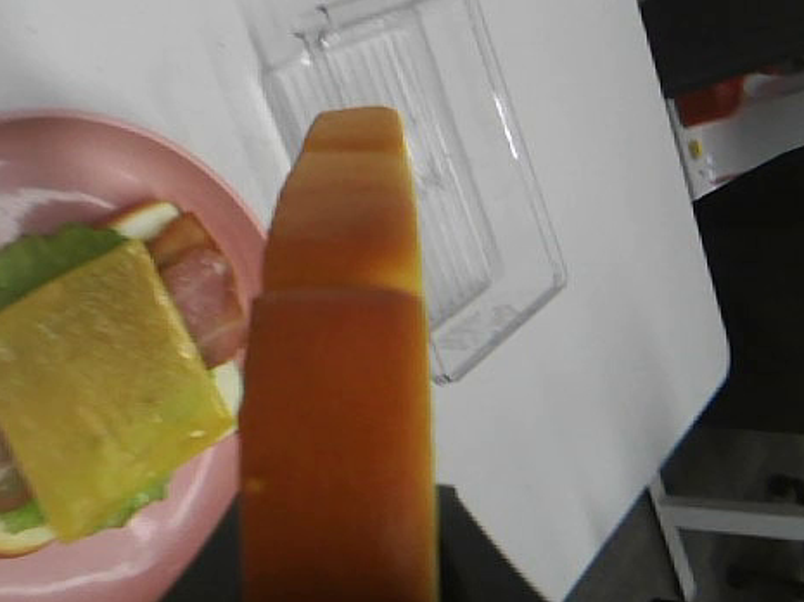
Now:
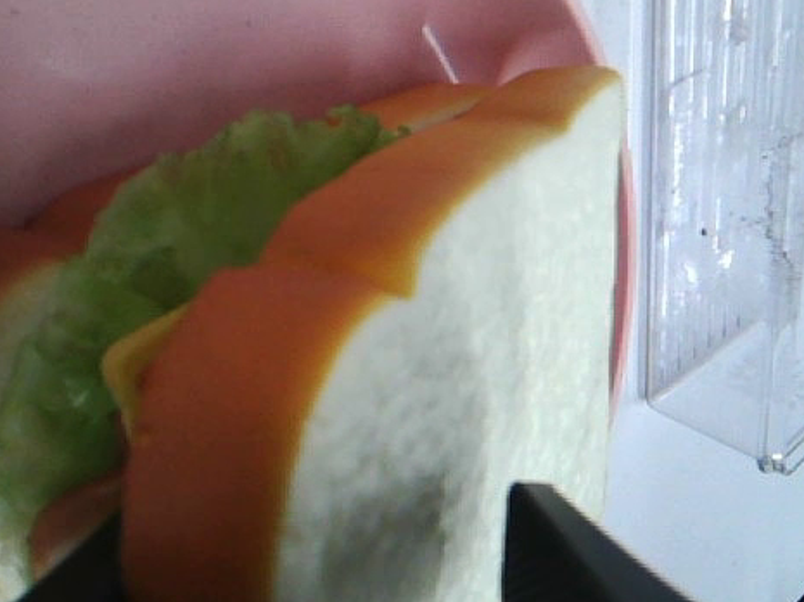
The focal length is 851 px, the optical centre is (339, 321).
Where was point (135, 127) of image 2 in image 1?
out of view
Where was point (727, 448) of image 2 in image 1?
[480, 401]
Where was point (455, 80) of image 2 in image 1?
[144, 204]
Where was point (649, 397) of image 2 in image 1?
hidden
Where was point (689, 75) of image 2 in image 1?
hidden
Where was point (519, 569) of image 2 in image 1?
on the gripper
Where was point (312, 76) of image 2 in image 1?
[56, 219]
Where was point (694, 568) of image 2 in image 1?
[488, 492]
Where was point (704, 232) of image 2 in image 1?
hidden
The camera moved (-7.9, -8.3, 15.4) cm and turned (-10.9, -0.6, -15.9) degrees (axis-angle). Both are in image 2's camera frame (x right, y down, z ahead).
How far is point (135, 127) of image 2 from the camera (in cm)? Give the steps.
In image 1: out of view, so can't triangulate
Depth ≈ 14.9 cm
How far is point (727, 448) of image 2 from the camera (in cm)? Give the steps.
In image 1: (480, 401)
Lens distortion: small
With the camera's turn undone = (480, 401) rotated by (10.9, 0.6, 15.9) degrees = (484, 278)
Disparity in x = 484 - 727 = -243 px
Pixels from centre = 484 - 339 = 145 px
Depth = (focal length · move right - pixels from centre · move ahead) / disparity = (851 · (-7.9) - 145 · 15.4) / (-243) = (-6722.9 - 2233) / (-243) = -8955.9 / (-243) = 36.9 cm
